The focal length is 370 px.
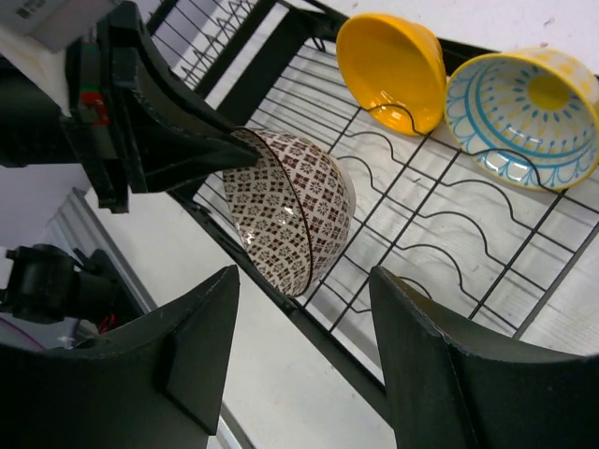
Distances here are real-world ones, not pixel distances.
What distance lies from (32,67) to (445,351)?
6.44 inches

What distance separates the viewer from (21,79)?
0.541ft

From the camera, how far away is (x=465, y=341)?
0.07m

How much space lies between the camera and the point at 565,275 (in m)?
0.28

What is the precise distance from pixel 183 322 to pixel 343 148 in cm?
36.9

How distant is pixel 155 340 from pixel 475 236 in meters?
0.31

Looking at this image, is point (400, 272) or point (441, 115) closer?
point (441, 115)

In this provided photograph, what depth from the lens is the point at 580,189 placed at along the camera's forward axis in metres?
0.30

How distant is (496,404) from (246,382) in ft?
1.24

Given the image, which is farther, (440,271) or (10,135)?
(440,271)

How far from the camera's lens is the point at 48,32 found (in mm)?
127

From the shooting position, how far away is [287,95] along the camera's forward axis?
506 millimetres

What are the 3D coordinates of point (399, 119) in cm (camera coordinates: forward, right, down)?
(38.4, 9.6, -11.6)

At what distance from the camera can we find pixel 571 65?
0.23 m

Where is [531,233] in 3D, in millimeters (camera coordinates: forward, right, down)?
(304, 186, 3)

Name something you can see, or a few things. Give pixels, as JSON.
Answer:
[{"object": "held bowl", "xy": [295, 220]}]

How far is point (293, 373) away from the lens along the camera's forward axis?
1.217 ft
